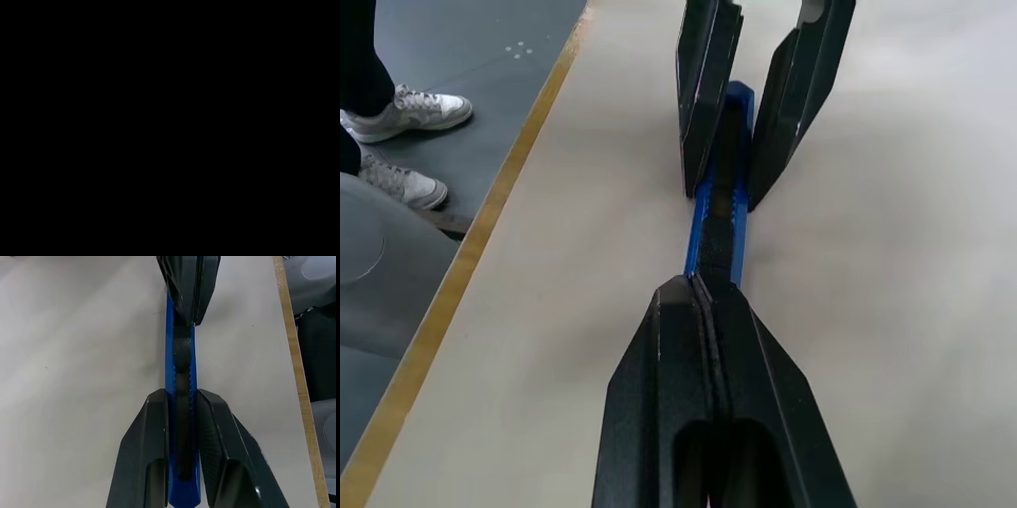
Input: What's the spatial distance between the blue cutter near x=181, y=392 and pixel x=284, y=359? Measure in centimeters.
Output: about 6.5 centimeters
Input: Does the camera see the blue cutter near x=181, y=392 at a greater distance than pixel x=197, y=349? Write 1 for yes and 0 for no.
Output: 0
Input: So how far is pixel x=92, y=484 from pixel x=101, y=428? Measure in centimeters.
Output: about 2.8 centimeters
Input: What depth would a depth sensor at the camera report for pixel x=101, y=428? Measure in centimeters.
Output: about 10.8 centimeters
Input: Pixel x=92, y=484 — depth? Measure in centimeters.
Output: about 10.0 centimeters
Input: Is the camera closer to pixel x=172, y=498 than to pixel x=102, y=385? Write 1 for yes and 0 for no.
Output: 1
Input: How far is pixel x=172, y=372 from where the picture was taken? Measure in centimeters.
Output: about 9.6 centimeters
